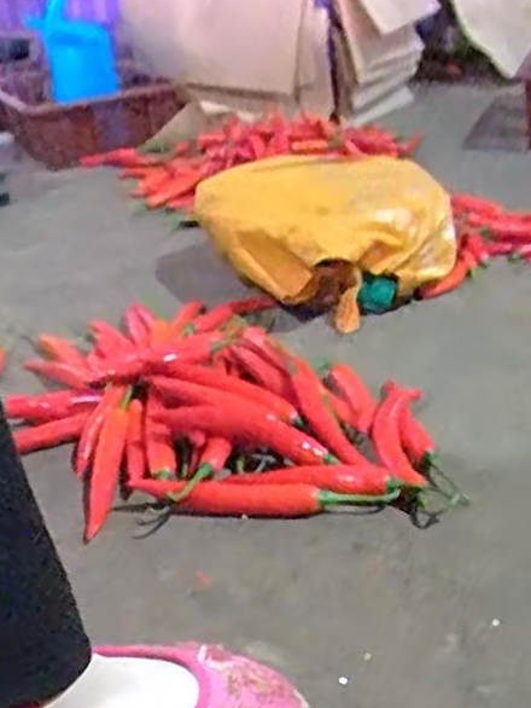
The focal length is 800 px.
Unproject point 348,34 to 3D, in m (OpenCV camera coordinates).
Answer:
(0.156, -0.600, 1.622)

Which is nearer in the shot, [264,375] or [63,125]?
[264,375]

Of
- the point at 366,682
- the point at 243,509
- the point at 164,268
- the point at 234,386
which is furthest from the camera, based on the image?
the point at 164,268

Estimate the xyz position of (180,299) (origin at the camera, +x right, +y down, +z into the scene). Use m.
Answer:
(-0.106, -0.067, 1.016)

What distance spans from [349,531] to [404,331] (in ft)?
1.11

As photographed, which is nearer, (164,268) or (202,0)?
(164,268)

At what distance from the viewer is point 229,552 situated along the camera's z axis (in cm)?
56.4

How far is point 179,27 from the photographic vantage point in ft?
6.53

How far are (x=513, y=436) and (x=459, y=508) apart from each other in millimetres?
118

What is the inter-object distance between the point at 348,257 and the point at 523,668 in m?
0.48

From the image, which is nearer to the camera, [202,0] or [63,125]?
[63,125]

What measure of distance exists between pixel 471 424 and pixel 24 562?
44.6 centimetres

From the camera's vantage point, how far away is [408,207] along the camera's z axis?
2.999ft

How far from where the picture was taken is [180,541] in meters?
0.58

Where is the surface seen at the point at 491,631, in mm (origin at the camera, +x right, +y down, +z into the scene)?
(139, 170, 483)

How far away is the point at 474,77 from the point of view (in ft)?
6.46

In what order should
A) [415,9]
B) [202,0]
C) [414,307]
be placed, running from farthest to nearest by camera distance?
[202,0], [415,9], [414,307]

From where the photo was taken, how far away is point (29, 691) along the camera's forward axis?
373mm

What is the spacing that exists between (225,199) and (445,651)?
0.67 m

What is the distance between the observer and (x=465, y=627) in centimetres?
48.7

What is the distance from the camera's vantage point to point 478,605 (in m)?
0.50

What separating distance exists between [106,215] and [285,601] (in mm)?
970

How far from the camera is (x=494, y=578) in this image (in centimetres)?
52.2
